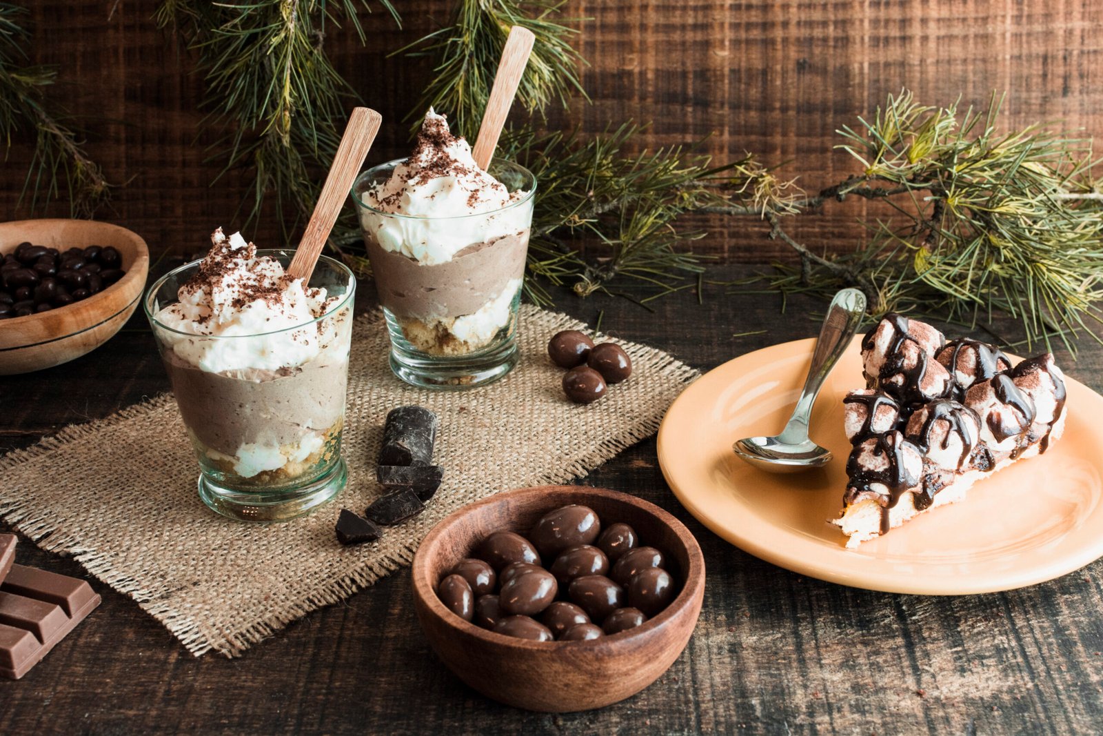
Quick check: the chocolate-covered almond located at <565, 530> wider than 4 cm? No.
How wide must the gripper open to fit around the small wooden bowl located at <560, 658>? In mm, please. 104 mm.
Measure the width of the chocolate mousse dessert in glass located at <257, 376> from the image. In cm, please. 8 cm.
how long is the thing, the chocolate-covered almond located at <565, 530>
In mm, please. 27 mm.
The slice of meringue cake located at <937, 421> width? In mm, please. 80 mm.
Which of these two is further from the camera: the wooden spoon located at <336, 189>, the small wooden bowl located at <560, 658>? The wooden spoon.
